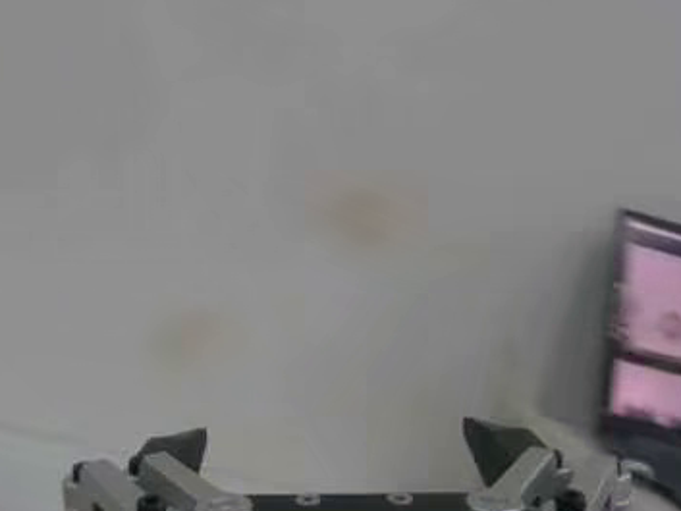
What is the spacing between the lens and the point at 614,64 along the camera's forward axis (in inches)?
29.63

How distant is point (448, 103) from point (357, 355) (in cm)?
30.2

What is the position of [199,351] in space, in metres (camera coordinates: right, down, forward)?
(-0.158, 0.108, 0.699)

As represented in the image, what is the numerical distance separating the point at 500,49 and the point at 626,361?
0.369 m

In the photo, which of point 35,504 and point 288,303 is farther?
point 288,303

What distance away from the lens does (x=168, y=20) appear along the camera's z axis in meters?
0.664

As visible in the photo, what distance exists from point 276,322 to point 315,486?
20.3cm

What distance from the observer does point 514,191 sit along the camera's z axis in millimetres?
747

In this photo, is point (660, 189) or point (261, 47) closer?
point (261, 47)

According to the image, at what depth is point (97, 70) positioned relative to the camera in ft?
2.158

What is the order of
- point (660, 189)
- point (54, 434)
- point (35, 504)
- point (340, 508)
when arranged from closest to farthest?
point (340, 508), point (35, 504), point (54, 434), point (660, 189)

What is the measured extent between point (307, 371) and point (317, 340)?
38mm

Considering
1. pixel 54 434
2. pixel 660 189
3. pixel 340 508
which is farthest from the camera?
pixel 660 189

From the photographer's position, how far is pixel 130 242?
67.7 cm

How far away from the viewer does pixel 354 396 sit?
0.736 meters

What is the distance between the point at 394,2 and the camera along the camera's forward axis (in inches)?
27.60

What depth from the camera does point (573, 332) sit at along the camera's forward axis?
778mm

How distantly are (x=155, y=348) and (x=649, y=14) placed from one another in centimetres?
67.5

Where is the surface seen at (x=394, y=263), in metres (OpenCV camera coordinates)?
(0.060, 0.010, 0.730)

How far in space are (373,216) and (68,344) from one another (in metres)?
0.363

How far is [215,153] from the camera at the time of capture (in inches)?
26.94

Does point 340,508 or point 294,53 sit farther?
point 294,53

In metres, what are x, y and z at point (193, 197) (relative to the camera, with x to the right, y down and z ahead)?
(-0.159, -0.062, 0.685)
